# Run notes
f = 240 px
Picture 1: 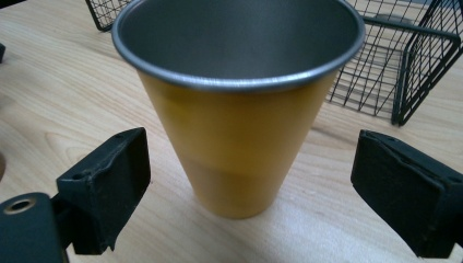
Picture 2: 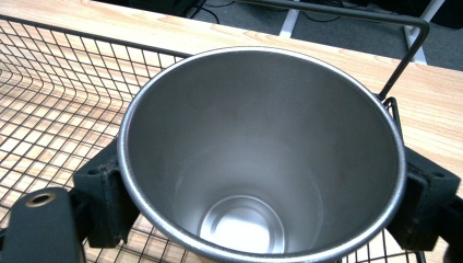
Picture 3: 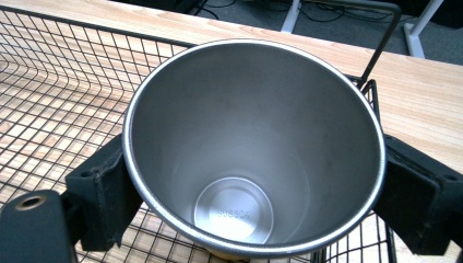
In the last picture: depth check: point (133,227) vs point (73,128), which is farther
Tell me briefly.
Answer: Point (73,128), by depth.
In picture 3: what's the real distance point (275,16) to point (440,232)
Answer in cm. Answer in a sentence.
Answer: It comes to 170.9 centimetres.
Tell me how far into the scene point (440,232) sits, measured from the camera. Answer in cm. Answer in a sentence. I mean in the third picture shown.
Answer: It's about 6.3 centimetres away.
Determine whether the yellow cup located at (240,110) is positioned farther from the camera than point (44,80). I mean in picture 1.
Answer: Nope.
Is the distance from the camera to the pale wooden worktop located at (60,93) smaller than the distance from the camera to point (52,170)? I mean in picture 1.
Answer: Nope.
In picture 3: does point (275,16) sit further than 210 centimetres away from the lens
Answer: Nope.
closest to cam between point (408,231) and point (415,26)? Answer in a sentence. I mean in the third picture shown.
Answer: Point (408,231) is closest.
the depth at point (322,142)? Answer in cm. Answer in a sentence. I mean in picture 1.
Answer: The camera is 18.8 centimetres from point (322,142).
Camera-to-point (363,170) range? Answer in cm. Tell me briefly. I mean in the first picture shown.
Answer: 8.2 centimetres from the camera.
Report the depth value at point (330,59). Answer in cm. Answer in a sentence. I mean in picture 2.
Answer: It's 28.1 centimetres away.
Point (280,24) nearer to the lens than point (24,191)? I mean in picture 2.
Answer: Nope.
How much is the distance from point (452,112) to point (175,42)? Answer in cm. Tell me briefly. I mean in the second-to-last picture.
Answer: Around 30.9 centimetres.
